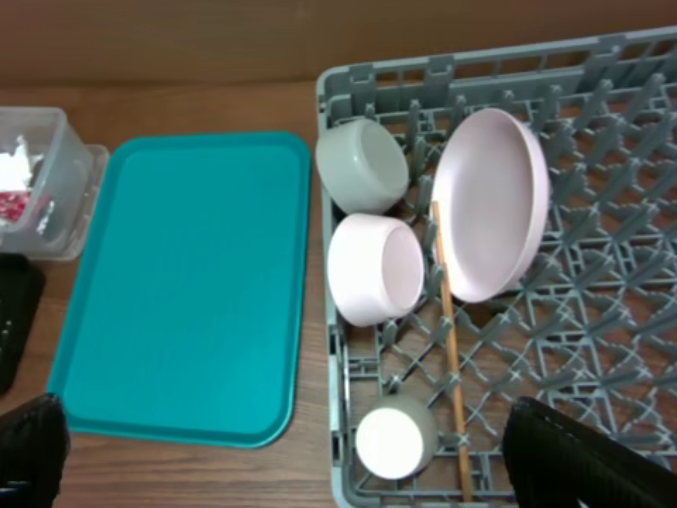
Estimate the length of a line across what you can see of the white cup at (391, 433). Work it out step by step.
Real size ≈ 6.1 cm
Edges: (368, 412), (425, 464)
Apparent size = sqrt((425 - 368)^2 + (464 - 412)^2) = 77 px
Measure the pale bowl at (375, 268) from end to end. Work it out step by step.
Real size ≈ 10.4 cm
Edges: (375, 216), (375, 323)
Apparent size = 323 - 216 = 107 px
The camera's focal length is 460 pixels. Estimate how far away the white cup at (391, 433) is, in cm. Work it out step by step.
Distance = focal length * real size / apparent size = 460 * 6.1 / 77 = 36.4 cm
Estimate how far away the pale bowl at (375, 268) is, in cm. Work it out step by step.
Distance = focal length * real size / apparent size = 460 * 10.4 / 107 = 44.7 cm
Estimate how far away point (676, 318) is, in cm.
44.2
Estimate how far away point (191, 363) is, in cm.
54.8
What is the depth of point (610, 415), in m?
0.438
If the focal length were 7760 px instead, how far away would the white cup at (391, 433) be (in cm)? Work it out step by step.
Distance = focal length * real size / apparent size = 7760 * 6.1 / 77 = 614.8 cm
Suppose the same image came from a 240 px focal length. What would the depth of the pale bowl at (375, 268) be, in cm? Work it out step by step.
Distance = focal length * real size / apparent size = 240 * 10.4 / 107 = 23.3 cm
